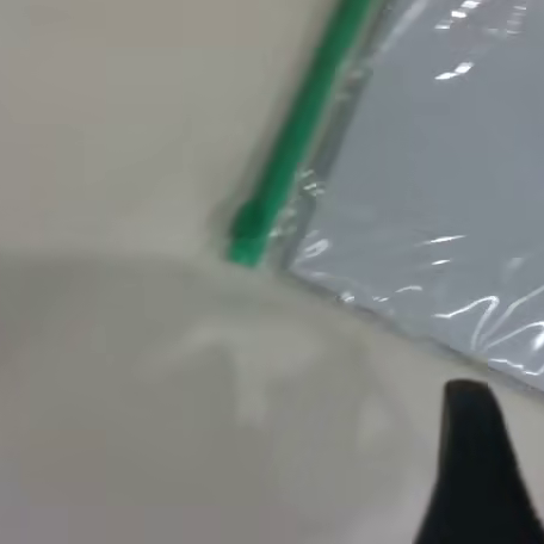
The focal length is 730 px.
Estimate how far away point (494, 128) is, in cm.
27.5
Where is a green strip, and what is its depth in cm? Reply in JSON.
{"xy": [257, 216], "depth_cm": 24.3}
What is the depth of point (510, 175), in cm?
27.6
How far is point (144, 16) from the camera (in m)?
0.235
